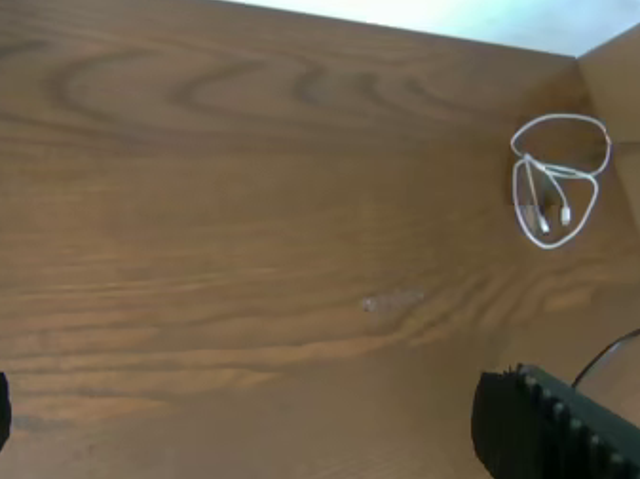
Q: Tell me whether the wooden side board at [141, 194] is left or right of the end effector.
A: left
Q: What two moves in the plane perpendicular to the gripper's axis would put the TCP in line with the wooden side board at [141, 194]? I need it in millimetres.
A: left by 82, down by 151
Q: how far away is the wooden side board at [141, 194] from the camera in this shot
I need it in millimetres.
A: 487
